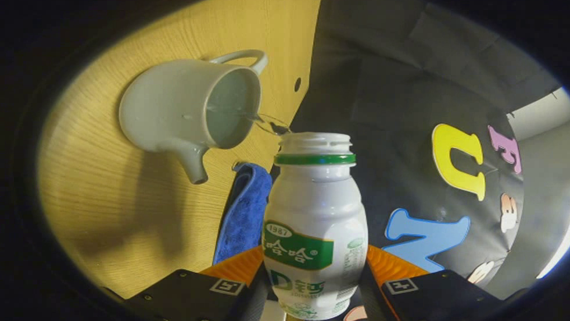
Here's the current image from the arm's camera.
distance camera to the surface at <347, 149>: 8.7 centimeters
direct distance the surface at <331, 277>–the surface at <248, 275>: 4.8 centimeters
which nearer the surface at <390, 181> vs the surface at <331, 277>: the surface at <331, 277>
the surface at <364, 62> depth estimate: 49.9 centimeters
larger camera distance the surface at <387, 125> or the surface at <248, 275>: the surface at <387, 125>
